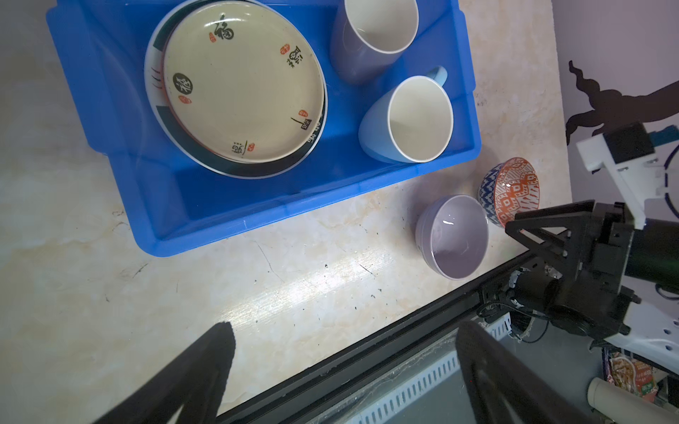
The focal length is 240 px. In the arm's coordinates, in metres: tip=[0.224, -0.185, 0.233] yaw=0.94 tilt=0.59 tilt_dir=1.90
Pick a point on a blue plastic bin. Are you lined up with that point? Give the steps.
Blue plastic bin: at (189, 206)
Spot straight below the gripper: (275, 249)
Gap right in the picture ≈ -0.092 m
Gap up in the picture ≈ 0.050 m
Picture right, in the arm's axes = (cos(yaw), sin(yaw)) = (cos(0.94), sin(0.94)) = (0.590, 0.808)
Picture up, in the arm's axes = (-sin(yaw), cos(yaw)) = (-0.808, 0.590)
Move = gap right · picture right + gap up · picture up = -0.092 · (0.590, 0.808) + 0.050 · (-0.808, 0.590) = (-0.095, -0.045) m
Goal = tip + move = (0.224, -0.185) + (-0.095, -0.045) = (0.129, -0.230) m
Distance to move = √((-0.095)² + (-0.045)²) = 0.105 m
Lined up (within 0.02 m)? 0.105 ≥ 0.02, so no
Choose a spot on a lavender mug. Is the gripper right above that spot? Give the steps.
Lavender mug: at (380, 22)
Spot straight below the gripper: (275, 249)
Gap right in the picture ≈ 0.125 m
Gap up in the picture ≈ 0.271 m
Picture right, in the arm's axes = (cos(yaw), sin(yaw)) = (cos(0.94), sin(0.94)) = (0.590, 0.808)
Picture up, in the arm's axes = (-sin(yaw), cos(yaw)) = (-0.808, 0.590)
Move = gap right · picture right + gap up · picture up = 0.125 · (0.590, 0.808) + 0.271 · (-0.808, 0.590) = (-0.145, 0.261) m
Goal = tip + move = (0.224, -0.185) + (-0.145, 0.261) = (0.079, 0.076) m
Distance to move = √((-0.145)² + 0.261²) = 0.299 m
Lined up (within 0.02 m)? 0.299 ≥ 0.02, so no
